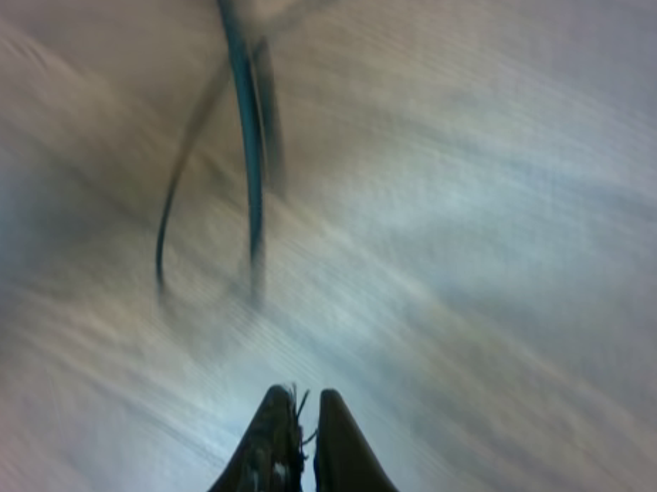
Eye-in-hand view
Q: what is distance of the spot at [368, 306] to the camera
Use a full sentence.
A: The distance between the lens and the spot at [368, 306] is 31.6 centimetres.
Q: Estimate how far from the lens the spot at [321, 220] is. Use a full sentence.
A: The spot at [321, 220] has a depth from the camera of 32.6 centimetres.
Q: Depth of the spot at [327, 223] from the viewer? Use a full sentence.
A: The spot at [327, 223] sits 32.5 centimetres from the camera.
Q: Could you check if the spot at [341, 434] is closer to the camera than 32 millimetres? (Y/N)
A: N
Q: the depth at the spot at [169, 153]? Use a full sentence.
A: The camera sees the spot at [169, 153] at a depth of 35.6 centimetres.
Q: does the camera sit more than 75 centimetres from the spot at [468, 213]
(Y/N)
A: N
